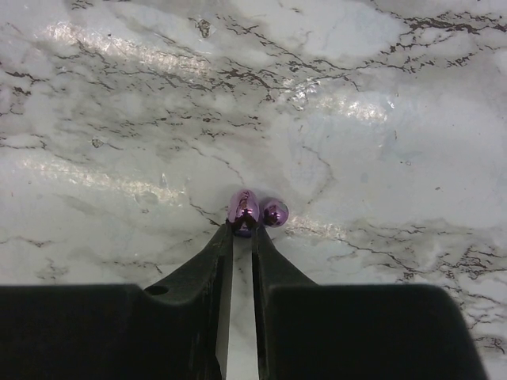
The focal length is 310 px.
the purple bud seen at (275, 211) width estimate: 1.3 cm.
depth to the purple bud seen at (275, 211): 14.7 cm.
